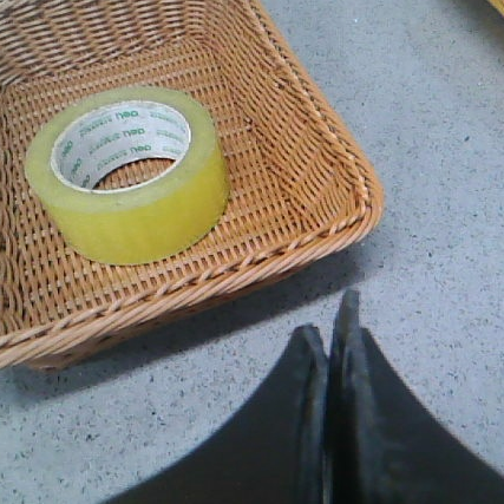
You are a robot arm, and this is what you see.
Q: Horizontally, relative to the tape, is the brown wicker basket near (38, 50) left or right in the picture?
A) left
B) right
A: A
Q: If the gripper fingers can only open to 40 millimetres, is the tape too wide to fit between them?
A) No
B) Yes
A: B
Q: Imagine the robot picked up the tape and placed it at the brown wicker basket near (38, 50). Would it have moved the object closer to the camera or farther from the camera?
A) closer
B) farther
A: B
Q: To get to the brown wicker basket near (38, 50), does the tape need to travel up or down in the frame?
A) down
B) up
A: B
